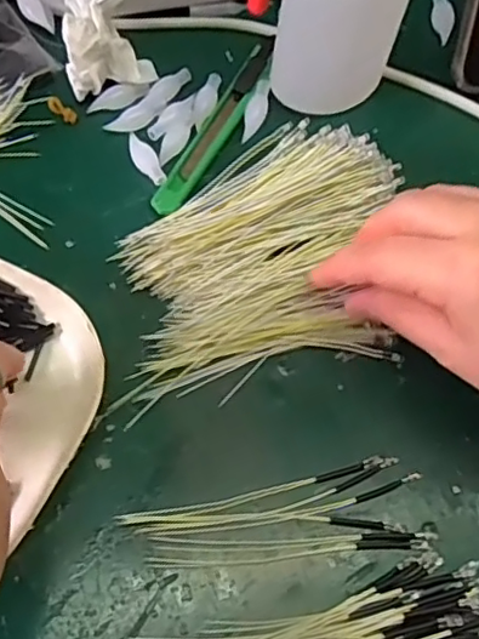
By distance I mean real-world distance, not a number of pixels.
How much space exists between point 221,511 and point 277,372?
0.064 meters

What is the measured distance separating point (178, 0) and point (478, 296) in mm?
230

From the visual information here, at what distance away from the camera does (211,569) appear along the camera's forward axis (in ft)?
0.823

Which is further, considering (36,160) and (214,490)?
(36,160)

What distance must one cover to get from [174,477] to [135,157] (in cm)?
15.8

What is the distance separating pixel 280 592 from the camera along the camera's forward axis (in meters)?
0.249

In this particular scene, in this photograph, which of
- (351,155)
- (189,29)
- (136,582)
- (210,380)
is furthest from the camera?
(189,29)

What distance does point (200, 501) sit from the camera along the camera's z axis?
0.263 metres

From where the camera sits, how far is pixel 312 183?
318mm

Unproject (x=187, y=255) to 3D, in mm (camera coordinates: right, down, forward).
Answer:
(-23, -27, 294)

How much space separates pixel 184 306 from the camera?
294 millimetres

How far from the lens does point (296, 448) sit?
276mm

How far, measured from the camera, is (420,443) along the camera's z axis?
0.282m

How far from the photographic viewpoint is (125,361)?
0.950 feet

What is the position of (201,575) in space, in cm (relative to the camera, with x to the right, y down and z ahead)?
(-1.4, 9.7, 24.9)

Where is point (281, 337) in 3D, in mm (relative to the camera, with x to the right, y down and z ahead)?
(18, 8, 296)

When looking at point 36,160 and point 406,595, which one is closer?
point 406,595

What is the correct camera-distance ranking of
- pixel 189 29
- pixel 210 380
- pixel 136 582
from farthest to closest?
pixel 189 29 → pixel 210 380 → pixel 136 582

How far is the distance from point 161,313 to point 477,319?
128 millimetres

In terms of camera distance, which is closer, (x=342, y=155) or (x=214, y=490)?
(x=214, y=490)

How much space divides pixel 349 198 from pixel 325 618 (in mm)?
182

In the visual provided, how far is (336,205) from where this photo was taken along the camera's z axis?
1.050ft

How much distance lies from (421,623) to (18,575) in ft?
0.491
